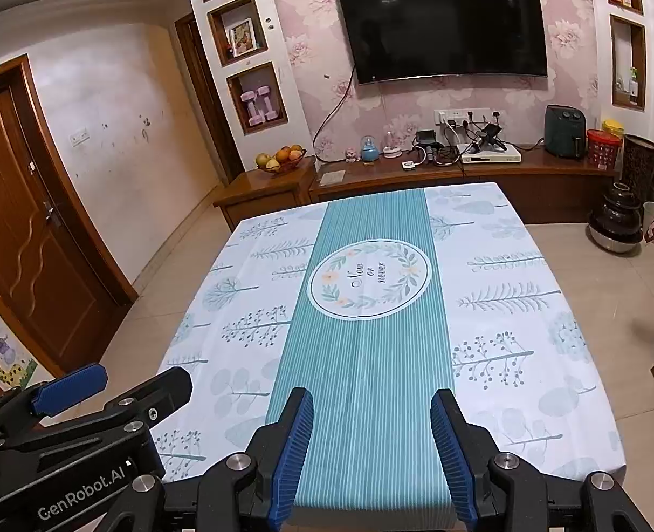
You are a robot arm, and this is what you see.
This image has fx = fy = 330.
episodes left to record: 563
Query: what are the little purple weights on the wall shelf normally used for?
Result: exercise and strength training
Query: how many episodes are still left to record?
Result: 563 episodes
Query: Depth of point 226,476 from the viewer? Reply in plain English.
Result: The depth of point 226,476 is 70 millimetres.
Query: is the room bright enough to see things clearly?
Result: yes, the room is well lit and easy to see.
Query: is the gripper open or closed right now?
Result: it's open, with a gap between the two fingers.
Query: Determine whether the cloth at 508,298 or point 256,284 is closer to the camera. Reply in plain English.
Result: Of the cloth at 508,298 and point 256,284, the lower depth value goes to the cloth at 508,298.
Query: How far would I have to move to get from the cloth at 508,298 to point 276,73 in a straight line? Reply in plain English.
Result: Straight-line distance, the cloth at 508,298 to point 276,73: 1994 millimetres.
